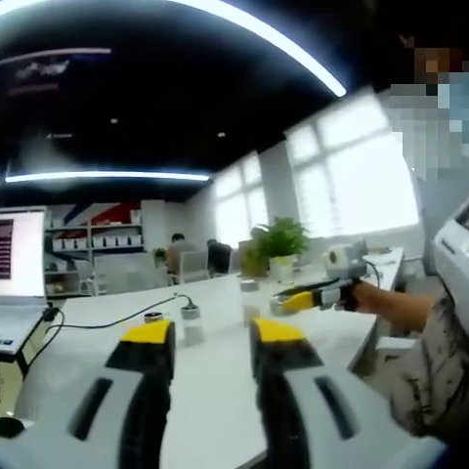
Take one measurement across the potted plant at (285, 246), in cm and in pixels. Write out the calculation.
Real size ≈ 30.2 cm
Edges: (261, 259), (305, 237)
Size in the image = √((305 − 261)² + (259 − 237)²) = 49 px
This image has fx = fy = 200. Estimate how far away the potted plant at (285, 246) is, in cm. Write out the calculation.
Distance = focal length × real size ÷ size in the image = 200 × 30.2 ÷ 49 = 123.3 cm
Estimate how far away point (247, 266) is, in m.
1.32
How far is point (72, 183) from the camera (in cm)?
408.5
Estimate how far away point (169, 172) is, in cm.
429.6
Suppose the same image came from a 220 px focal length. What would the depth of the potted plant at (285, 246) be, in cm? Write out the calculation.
Distance = focal length × real size ÷ size in the image = 220 × 30.2 ÷ 49 = 135.6 cm
